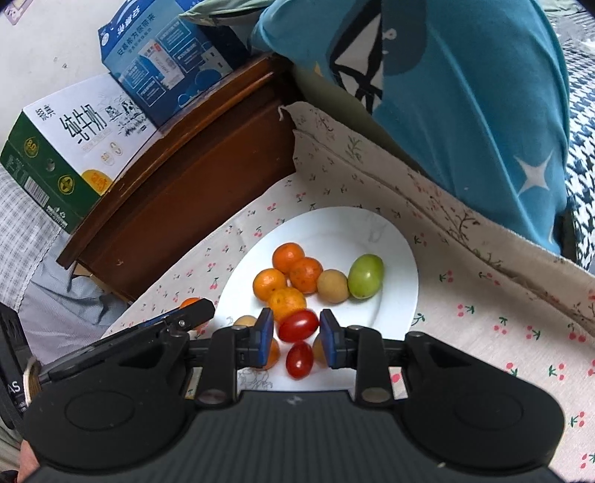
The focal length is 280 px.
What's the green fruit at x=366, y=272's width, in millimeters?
~27 mm.
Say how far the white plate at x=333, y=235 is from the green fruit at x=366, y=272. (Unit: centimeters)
~7.9 cm.
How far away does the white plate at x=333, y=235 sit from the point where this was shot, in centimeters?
~27.8 cm.
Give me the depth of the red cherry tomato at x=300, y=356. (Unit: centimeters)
~19.8 cm.
